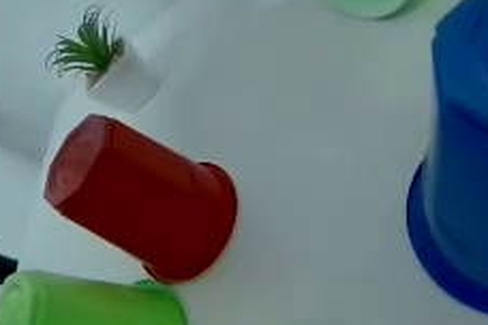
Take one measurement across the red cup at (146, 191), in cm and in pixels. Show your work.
Actual size ≈ 4.9 cm
Edge pixels: (112, 242), (173, 152)
Apparent size = √((173 - 112)² + (242 - 152)²) = 109 px
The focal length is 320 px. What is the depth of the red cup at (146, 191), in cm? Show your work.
Depth = focal length × actual size / apparent size = 320 × 4.9 / 109 = 14.4 cm
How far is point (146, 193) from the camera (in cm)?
13.4
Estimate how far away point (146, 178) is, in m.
0.132
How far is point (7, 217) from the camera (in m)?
0.724
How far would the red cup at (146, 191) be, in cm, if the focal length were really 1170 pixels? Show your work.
Depth = focal length × actual size / apparent size = 1170 × 4.9 / 109 = 52.6 cm
